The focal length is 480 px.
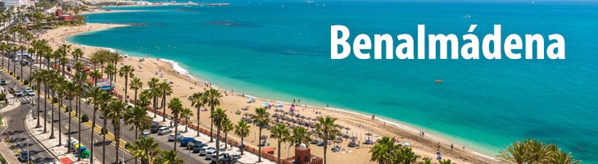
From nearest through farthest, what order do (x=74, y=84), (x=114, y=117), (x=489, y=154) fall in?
(x=114, y=117)
(x=74, y=84)
(x=489, y=154)

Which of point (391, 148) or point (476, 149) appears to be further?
point (476, 149)

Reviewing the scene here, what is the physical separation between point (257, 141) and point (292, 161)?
15028mm

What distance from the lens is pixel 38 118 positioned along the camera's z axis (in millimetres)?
71562

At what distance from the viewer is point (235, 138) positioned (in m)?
75.3

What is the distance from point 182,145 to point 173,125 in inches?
412

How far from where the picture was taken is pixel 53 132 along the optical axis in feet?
225

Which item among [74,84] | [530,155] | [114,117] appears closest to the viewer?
[530,155]

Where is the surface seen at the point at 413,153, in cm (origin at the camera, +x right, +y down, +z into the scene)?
(993, 623, 4175)

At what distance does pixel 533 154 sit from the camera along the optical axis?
3862 centimetres

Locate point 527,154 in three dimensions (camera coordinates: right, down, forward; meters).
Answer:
(18.44, 5.84, 38.72)

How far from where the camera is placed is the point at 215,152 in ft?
207

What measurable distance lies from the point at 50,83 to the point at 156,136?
1625 cm

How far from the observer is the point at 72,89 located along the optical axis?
60188 millimetres

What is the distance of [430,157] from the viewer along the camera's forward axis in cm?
6938

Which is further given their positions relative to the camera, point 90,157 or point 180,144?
point 180,144

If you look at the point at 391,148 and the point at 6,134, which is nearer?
the point at 391,148

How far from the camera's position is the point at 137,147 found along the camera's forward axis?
4525 cm

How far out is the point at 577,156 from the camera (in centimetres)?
7406

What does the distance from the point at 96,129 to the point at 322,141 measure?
112ft

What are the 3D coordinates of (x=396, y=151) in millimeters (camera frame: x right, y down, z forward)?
(9081, 6422, 44594)

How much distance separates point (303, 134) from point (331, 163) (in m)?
10.3

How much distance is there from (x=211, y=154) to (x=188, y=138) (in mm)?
7102
